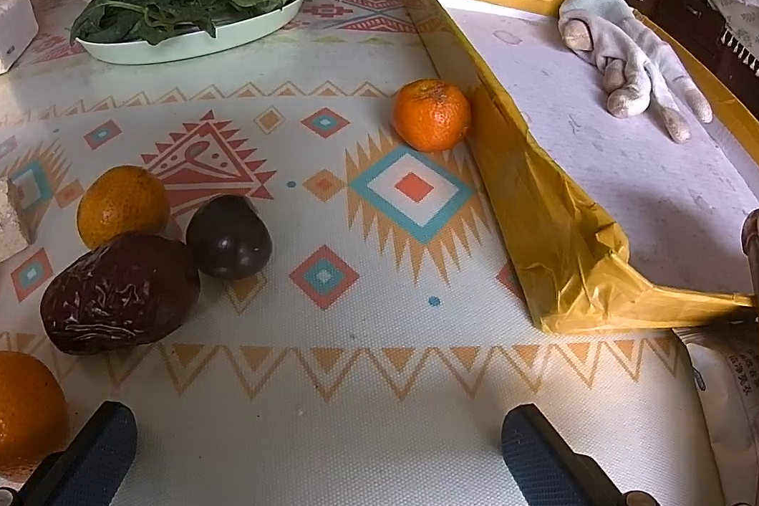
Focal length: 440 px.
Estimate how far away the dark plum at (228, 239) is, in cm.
13.8
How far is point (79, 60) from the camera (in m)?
0.258
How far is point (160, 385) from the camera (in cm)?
12.1
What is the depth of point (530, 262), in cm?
13.0
